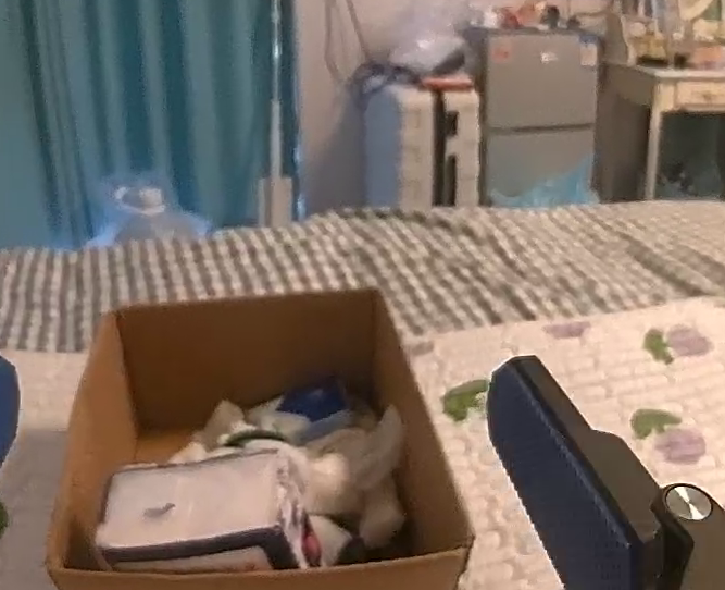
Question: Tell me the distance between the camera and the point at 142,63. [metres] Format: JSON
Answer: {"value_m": 2.084}

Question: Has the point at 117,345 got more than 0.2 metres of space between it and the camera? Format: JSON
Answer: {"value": true}

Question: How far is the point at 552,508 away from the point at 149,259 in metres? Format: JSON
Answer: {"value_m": 0.634}

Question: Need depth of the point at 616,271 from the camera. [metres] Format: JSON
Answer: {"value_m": 0.702}

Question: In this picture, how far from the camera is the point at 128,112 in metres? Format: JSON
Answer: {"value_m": 2.149}

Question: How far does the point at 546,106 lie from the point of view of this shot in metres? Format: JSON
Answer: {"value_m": 1.965}

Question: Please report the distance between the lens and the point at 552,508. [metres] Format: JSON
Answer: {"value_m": 0.103}

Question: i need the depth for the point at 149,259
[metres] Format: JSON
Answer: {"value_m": 0.680}

